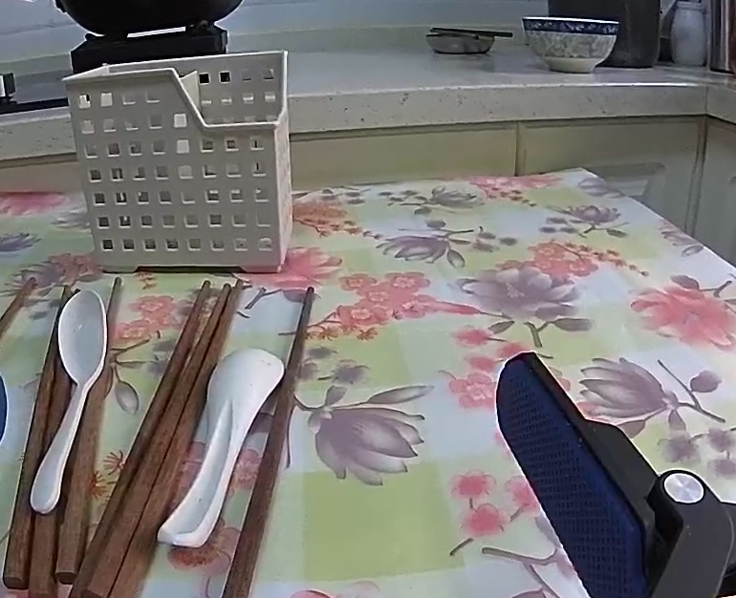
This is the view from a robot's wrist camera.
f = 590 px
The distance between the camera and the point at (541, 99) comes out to 60.1cm.
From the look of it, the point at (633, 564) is 7.2cm from the camera.
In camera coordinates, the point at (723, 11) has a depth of 75.1cm.
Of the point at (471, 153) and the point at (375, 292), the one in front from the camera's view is the point at (375, 292).
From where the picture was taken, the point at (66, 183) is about 55.5cm away.
